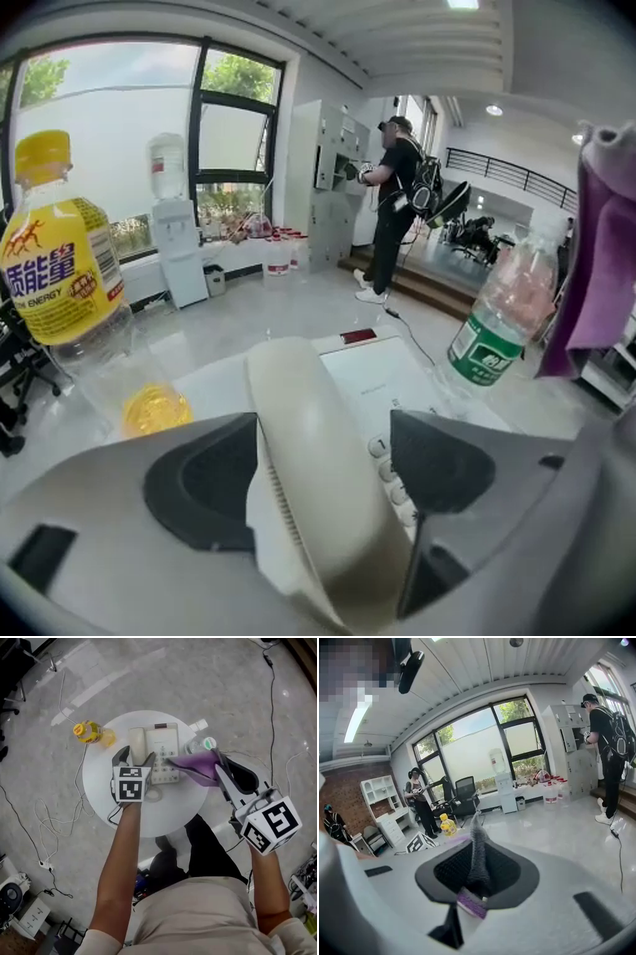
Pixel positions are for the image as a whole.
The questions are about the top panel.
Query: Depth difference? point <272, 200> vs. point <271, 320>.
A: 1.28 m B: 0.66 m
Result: B
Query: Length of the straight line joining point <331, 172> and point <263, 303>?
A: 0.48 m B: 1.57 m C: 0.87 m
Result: B
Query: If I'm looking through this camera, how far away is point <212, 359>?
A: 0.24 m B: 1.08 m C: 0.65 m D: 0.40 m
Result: B
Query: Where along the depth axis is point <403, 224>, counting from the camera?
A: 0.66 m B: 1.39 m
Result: B
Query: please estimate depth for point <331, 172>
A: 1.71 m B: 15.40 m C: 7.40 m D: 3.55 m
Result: A
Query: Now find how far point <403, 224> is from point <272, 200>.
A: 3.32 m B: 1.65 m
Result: B
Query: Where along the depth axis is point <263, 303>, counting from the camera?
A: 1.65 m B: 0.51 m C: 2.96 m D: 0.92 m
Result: A
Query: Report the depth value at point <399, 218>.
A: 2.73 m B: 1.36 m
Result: B
